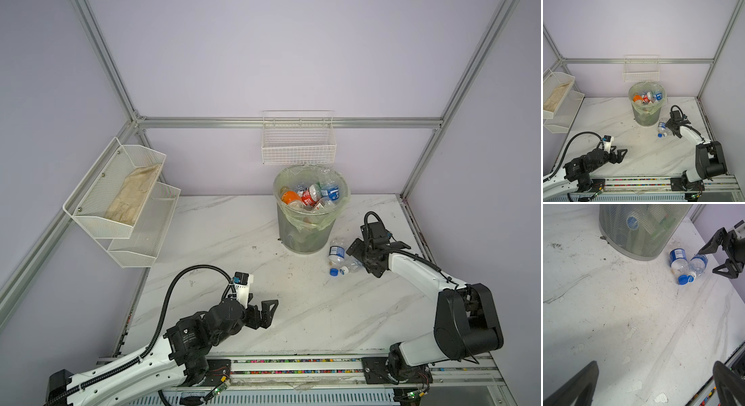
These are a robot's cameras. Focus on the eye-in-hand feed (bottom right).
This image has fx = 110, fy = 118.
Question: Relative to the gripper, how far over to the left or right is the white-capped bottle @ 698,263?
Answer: 157 mm to the right, approximately.

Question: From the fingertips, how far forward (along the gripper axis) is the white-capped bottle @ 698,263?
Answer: Approximately 362 mm.

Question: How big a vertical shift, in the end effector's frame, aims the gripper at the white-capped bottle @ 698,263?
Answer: You need 25 mm up.

